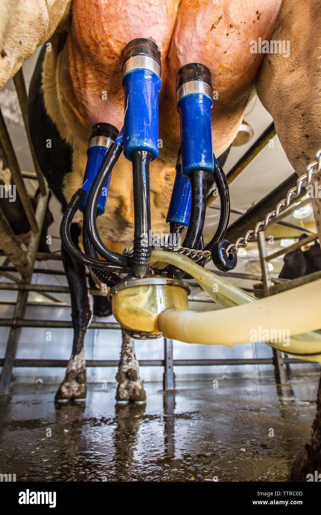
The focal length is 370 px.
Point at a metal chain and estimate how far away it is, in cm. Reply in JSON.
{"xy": [183, 249], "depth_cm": 56.2}
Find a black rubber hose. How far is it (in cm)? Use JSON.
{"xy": [141, 212], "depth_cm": 52.0}
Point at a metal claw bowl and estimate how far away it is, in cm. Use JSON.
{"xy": [146, 303], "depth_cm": 51.6}
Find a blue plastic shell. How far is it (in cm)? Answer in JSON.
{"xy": [141, 111], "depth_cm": 54.3}
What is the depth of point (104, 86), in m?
0.674
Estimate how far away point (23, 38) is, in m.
0.486
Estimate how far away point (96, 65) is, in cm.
64.2
